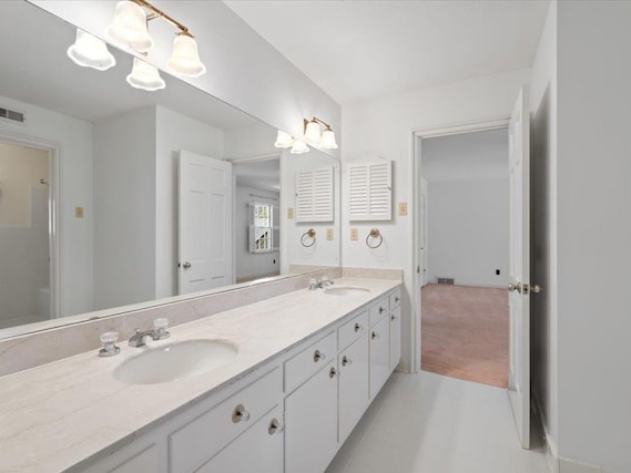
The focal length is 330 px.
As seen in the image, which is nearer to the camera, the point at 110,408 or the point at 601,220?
the point at 110,408

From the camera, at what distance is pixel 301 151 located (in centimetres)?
253

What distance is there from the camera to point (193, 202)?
64.6 inches

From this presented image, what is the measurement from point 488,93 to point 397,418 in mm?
2468

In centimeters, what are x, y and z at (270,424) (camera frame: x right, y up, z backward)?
(-16, -64, -111)

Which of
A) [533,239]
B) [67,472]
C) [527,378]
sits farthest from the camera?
[533,239]

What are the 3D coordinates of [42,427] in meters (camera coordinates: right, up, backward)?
(-0.57, -0.40, -0.67)

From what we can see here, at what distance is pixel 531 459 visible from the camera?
1.83 metres

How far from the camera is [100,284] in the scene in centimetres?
121

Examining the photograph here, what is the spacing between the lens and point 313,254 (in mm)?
2778

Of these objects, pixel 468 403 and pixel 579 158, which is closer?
pixel 579 158

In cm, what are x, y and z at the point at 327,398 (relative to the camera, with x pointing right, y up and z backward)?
(5, -74, -152)

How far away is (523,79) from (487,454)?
2.53 metres

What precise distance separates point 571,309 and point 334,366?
45.9 inches

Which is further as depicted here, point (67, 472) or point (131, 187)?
point (131, 187)

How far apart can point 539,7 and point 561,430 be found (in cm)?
218

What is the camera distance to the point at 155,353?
1.18 meters

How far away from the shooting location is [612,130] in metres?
1.56

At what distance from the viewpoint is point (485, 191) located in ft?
24.5

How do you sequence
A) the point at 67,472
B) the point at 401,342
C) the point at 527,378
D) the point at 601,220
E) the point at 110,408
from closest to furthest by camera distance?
the point at 67,472, the point at 110,408, the point at 601,220, the point at 527,378, the point at 401,342

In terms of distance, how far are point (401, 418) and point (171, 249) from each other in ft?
5.89

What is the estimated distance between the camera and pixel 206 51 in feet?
5.47

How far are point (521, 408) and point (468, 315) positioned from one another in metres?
3.19
